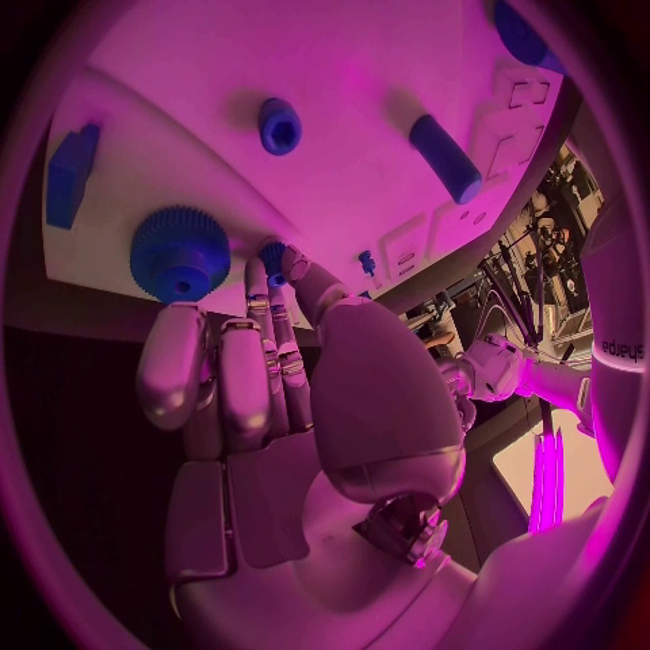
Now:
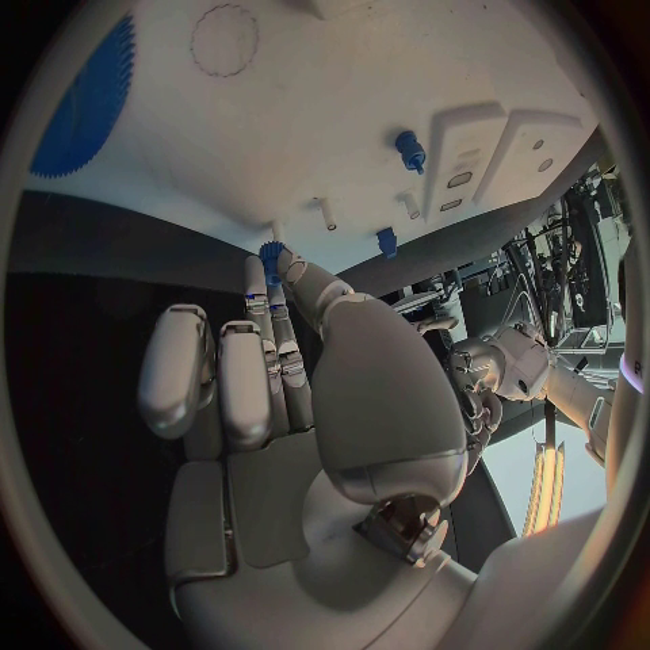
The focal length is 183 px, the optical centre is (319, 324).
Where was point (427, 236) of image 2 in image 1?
[397, 287]
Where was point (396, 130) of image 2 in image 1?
[356, 256]
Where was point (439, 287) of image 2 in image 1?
[432, 309]
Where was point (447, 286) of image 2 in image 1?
[439, 306]
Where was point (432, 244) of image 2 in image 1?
[404, 290]
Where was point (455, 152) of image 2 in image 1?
[397, 250]
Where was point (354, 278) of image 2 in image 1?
hidden
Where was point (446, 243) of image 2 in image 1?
[416, 285]
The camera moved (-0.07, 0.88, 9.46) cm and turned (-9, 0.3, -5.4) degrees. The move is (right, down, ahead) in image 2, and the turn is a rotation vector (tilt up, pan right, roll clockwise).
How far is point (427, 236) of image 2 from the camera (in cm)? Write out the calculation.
In image 1: (397, 287)
Lens distortion: too large to triangulate
Estimated depth ≈ 22.9 cm
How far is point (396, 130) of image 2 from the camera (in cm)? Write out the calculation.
In image 1: (356, 256)
Lens distortion: too large to triangulate
Estimated depth ≈ 7.7 cm
